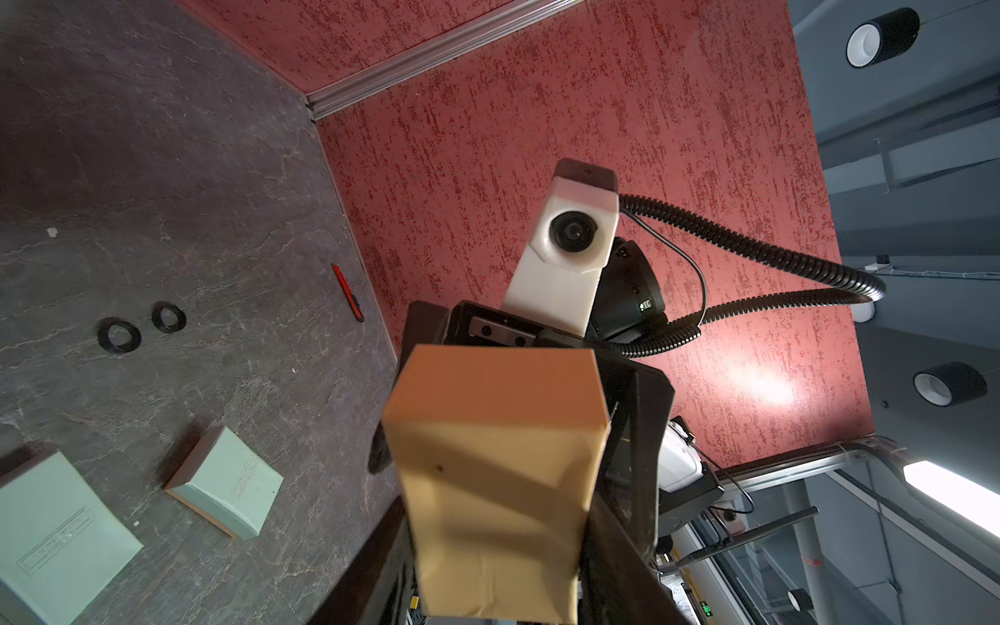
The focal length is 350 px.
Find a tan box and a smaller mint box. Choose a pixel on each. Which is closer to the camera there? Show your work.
Tan box: at (495, 417), depth ≈ 7.3 cm
Smaller mint box: at (227, 485), depth ≈ 28.8 cm
Compare the depths: 7.3 < 28.8
Closer to the camera: tan box
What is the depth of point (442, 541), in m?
0.087
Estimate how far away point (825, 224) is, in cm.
70.9
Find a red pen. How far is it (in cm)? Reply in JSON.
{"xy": [352, 300], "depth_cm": 61.3}
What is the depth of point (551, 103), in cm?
72.0
